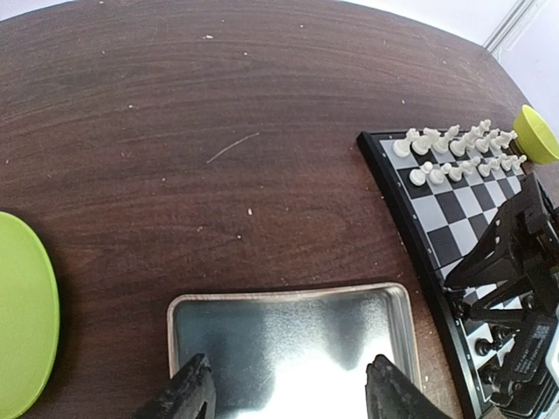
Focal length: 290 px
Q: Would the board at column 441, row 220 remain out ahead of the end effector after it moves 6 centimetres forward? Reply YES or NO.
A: YES
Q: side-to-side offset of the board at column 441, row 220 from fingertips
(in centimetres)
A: Approximately 13.6 centimetres right.
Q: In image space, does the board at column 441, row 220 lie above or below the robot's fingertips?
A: The board at column 441, row 220 appears above the robot's fingertips in the image.
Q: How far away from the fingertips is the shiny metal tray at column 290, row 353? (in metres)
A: I'd put it at 0.093 metres.
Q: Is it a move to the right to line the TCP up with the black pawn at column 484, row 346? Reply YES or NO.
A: YES
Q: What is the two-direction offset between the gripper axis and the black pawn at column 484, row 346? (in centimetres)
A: Shift 16.1 centimetres right and 8.9 centimetres down.
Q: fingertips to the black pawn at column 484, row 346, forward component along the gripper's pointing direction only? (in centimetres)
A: Roughly 6.8 centimetres ahead of the tips.
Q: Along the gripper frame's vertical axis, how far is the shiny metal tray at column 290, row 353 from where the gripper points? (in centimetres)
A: You'd move 6.8 centimetres down.
